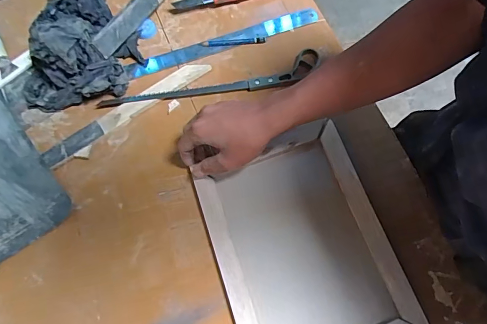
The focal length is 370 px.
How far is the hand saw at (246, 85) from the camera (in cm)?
55.5
